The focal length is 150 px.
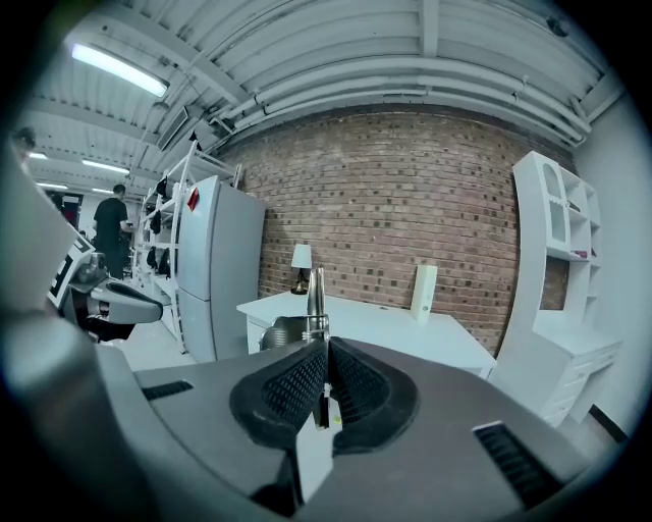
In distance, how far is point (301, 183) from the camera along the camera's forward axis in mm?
1292

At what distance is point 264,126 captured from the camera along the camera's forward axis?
1490mm

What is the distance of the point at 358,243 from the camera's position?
1.128m

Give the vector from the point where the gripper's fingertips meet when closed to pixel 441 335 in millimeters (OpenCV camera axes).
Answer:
(561, 312, 503)

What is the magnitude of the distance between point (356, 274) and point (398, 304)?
380mm

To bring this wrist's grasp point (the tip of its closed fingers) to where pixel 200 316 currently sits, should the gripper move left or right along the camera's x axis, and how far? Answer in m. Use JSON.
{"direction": "left", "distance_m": 0.941}

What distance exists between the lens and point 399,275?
3.378 ft

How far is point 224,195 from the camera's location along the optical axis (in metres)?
0.921

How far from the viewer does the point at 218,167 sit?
1.410 meters

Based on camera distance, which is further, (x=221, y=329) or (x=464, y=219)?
(x=221, y=329)

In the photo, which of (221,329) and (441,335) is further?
(221,329)

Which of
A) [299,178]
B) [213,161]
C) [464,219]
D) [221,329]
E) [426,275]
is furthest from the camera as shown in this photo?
[213,161]

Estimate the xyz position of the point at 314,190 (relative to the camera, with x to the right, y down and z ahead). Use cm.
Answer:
(-12.1, -61.3, 124.7)

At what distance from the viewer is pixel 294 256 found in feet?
3.753

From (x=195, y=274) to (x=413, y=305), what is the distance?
1.546 m

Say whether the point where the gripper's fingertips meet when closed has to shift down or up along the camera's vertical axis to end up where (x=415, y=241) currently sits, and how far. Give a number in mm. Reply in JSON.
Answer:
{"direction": "up", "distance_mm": 197}

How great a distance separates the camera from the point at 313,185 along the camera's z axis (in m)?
1.250

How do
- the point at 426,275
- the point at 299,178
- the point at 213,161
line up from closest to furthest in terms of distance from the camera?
1. the point at 426,275
2. the point at 299,178
3. the point at 213,161

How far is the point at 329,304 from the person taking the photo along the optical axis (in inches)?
39.42

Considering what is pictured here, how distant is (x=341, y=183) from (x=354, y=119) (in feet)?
2.301

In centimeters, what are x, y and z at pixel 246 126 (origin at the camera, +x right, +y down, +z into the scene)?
(-101.1, -165.3, 139.2)

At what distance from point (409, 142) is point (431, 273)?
1.069 meters

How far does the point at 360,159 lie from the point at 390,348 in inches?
51.83

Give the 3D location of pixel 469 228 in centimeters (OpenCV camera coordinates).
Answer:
(100.5, -23.3, 85.9)

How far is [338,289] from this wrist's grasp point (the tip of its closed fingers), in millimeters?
1086

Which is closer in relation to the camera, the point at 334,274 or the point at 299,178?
the point at 334,274

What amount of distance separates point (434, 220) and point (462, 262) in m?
0.356
